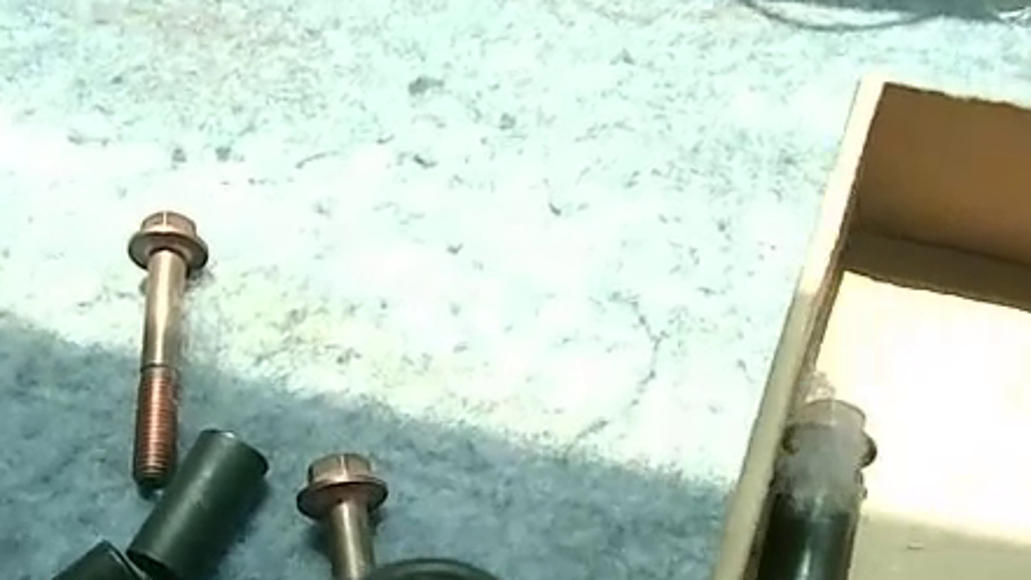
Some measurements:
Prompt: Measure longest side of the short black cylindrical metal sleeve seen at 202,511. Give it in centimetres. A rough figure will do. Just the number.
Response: 4

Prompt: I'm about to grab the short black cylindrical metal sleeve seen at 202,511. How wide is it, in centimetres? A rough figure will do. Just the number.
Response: 2

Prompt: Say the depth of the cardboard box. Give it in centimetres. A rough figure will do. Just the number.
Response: 26

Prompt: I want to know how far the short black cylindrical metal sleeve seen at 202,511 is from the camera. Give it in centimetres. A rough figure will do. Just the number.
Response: 23

